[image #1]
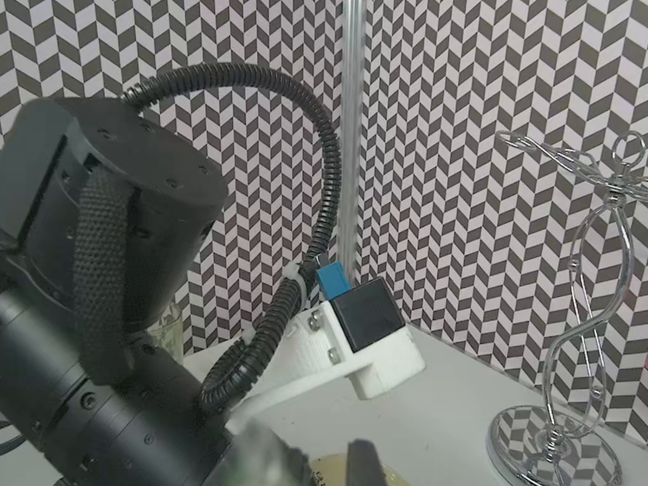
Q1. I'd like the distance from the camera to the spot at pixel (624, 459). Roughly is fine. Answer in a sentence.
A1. Its depth is about 56 cm.

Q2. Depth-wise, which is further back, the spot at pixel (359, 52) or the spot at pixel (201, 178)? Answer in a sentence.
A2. That would be the spot at pixel (359, 52).

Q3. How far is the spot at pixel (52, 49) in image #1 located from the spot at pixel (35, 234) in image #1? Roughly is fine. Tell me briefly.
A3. Close to 51 cm.

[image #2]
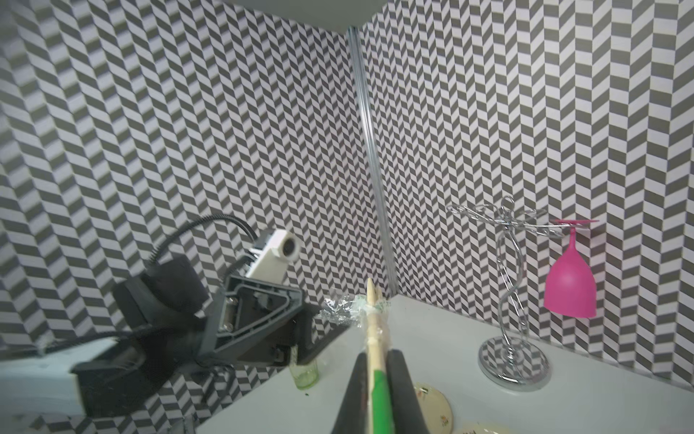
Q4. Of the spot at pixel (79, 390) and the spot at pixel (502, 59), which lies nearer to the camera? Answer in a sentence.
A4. The closer one is the spot at pixel (79, 390).

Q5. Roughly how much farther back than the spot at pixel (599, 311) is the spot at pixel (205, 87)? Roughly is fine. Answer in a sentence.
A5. My estimate is 8 cm.

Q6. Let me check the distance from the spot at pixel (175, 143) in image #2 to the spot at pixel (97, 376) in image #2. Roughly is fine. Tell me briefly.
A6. Looks like 49 cm.

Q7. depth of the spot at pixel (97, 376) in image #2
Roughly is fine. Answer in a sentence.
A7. The camera is 23 cm from the spot at pixel (97, 376) in image #2.

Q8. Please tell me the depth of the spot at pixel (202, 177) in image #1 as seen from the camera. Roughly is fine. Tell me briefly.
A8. Around 16 cm.

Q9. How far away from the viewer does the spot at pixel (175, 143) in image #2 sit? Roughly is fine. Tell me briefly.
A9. 56 cm or so.

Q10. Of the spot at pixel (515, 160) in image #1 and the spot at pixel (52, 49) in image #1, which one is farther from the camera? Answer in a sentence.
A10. The spot at pixel (515, 160) in image #1 is the more distant one.

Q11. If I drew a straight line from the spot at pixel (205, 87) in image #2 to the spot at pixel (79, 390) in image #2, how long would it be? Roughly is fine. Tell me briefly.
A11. 60 cm

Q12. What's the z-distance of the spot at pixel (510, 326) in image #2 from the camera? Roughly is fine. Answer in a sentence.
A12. It's about 67 cm away.

